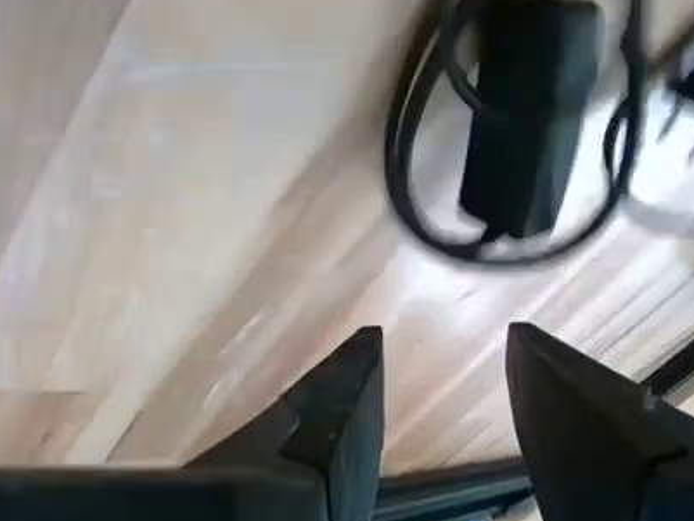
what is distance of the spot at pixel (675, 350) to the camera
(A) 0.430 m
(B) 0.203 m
A
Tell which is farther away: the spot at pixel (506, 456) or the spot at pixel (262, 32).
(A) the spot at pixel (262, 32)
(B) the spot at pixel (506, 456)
B
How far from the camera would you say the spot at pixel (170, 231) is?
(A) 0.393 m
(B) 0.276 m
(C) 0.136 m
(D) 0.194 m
C
